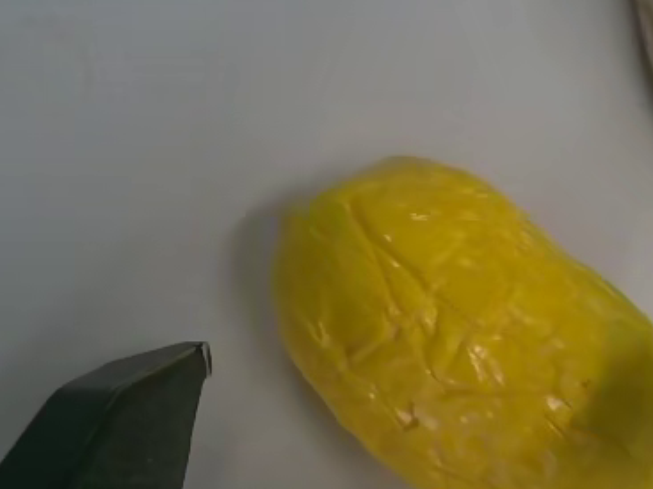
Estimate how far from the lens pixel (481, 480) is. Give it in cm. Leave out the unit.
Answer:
9.4
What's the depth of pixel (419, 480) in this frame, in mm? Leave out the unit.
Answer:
99
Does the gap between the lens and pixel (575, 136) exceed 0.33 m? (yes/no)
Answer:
No
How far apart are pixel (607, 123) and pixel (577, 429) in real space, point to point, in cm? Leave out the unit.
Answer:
9.5
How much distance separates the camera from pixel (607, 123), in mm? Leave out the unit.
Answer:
164
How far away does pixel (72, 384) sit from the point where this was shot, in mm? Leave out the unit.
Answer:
77
